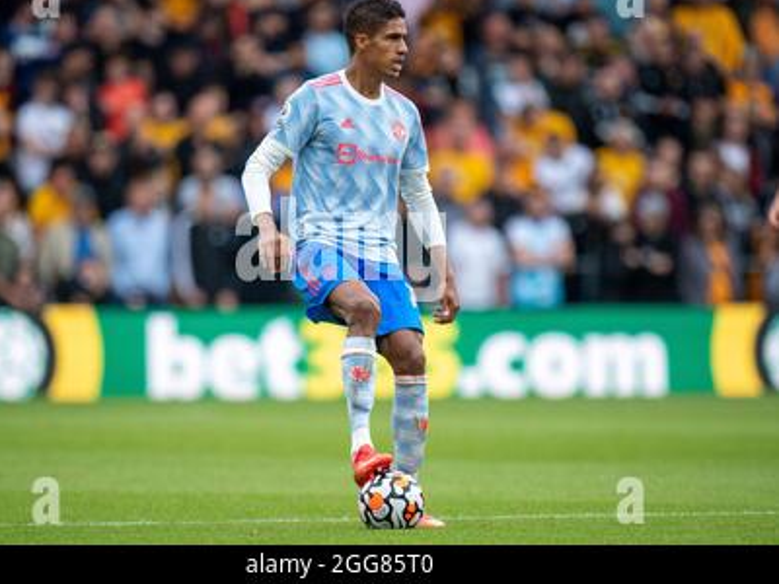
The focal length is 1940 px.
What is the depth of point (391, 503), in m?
9.438
